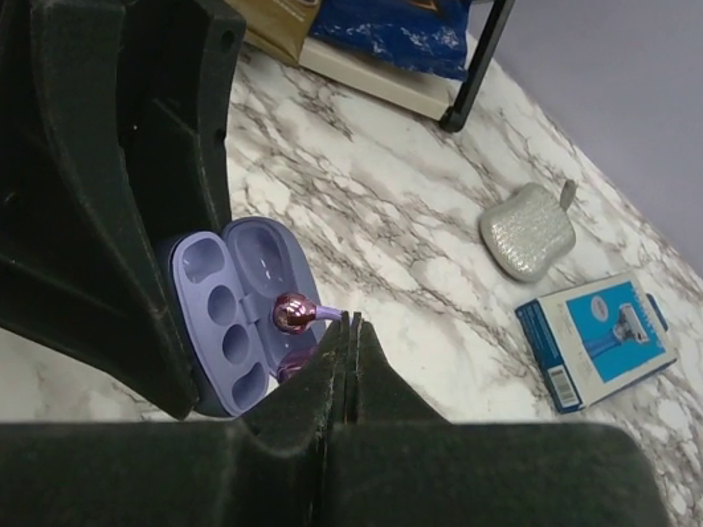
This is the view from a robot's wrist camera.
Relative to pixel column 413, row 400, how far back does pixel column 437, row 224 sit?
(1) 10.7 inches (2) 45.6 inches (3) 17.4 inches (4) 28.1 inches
(3)
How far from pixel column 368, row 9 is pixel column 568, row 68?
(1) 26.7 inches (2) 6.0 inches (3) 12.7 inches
(3)
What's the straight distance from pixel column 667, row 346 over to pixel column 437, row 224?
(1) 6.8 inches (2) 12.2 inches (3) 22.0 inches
(2)
